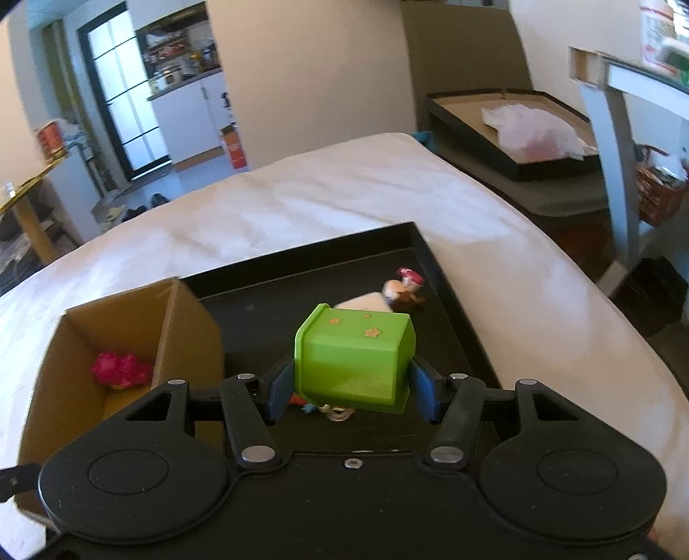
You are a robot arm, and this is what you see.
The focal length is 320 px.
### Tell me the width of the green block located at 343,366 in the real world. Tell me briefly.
It's about 4.4 centimetres across.

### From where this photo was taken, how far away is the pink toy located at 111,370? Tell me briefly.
Looks like 22.0 centimetres.

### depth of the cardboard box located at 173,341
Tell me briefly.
The cardboard box located at 173,341 sits about 17.8 centimetres away.

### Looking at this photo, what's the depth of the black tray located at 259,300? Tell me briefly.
About 31.1 centimetres from the camera.

